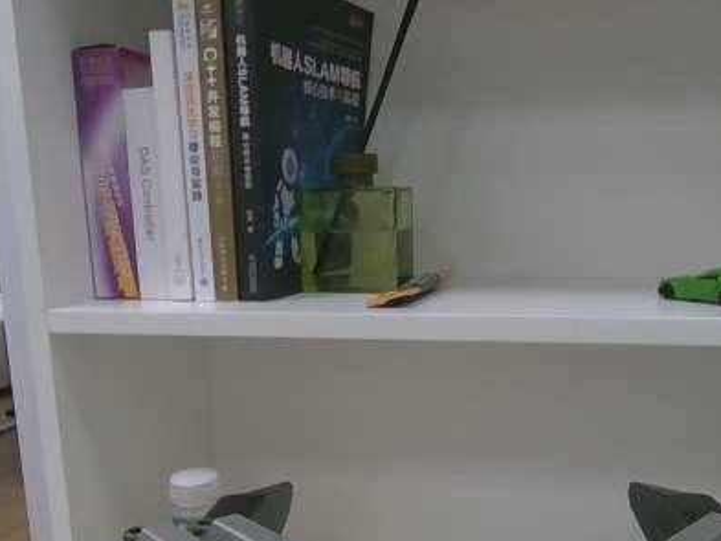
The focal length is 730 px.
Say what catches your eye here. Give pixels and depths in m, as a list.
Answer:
- shelf (569, 320): 0.463 m
- tiny green toy car (716, 287): 0.485 m

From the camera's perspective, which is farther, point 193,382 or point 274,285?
point 193,382

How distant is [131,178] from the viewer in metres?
0.61

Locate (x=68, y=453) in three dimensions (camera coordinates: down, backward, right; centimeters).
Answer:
(15.0, -59.5, -23.6)

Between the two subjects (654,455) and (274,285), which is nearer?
(274,285)

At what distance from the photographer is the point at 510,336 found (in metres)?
0.48

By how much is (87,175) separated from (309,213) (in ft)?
0.60

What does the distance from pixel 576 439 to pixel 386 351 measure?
21.5 centimetres

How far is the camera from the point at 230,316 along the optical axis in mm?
532

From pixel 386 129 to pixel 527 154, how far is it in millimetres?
143

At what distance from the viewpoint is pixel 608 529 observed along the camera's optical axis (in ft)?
2.30

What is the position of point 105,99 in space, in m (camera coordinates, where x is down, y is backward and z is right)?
(-0.136, -0.610, -0.204)

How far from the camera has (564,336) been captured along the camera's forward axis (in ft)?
1.53

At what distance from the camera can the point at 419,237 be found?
2.398 feet

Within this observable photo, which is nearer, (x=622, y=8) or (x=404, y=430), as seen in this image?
(x=622, y=8)

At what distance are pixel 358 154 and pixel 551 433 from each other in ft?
1.11

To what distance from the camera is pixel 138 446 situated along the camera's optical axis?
0.68m

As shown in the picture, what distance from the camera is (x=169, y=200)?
0.60 meters
